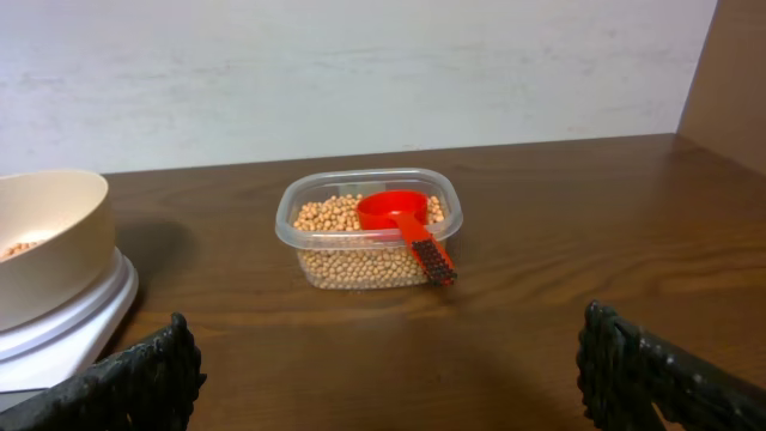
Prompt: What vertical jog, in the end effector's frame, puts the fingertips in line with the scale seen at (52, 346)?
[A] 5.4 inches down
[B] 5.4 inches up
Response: [A] 5.4 inches down

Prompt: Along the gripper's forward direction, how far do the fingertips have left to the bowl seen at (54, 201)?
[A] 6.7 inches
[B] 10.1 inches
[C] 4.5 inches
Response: [B] 10.1 inches

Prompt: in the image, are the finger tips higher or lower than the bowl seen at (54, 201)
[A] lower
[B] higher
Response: [A] lower

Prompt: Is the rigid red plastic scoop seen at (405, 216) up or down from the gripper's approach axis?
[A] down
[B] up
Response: [A] down

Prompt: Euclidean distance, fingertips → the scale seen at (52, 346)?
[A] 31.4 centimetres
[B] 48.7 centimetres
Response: [A] 31.4 centimetres

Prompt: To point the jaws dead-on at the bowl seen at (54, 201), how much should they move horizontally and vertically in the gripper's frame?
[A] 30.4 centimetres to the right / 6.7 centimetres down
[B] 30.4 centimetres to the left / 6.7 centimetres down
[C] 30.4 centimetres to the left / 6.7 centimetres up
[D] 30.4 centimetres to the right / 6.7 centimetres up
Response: [B] 30.4 centimetres to the left / 6.7 centimetres down

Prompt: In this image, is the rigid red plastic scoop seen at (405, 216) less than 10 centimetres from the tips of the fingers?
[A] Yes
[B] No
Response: [B] No

